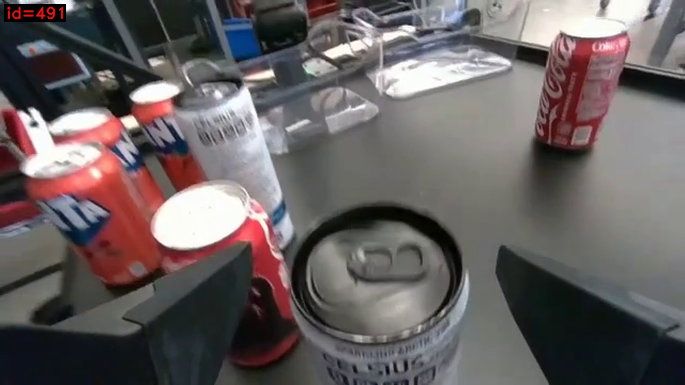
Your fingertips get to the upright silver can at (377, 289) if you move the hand 0.1 cm to the left, 0.6 cm down and 1.1 cm back.
